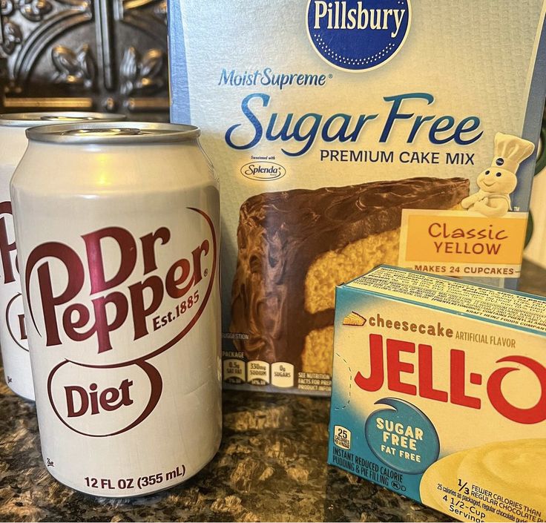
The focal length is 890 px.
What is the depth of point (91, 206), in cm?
27.1
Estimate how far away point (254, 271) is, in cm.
36.0
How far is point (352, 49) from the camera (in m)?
0.331
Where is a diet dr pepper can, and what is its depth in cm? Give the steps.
Position in the image: (121, 303)
Endpoints: (109, 125), (133, 493)
Apparent size = √((133 - 109)² + (493 - 125)²) = 369 px
Physical size ≈ 11.8 cm
Depth = focal length × physical size / apparent size = 890 × 11.8 / 369 = 28.5 cm
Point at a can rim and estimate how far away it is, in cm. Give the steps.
Position in the image: (116, 136)
Endpoints: (27, 133), (199, 132)
Apparent size = √((199 - 27)² + (133 - 132)²) = 172 px
Physical size ≈ 5.5 cm
Depth = focal length × physical size / apparent size = 890 × 5.5 / 172 = 28.5 cm
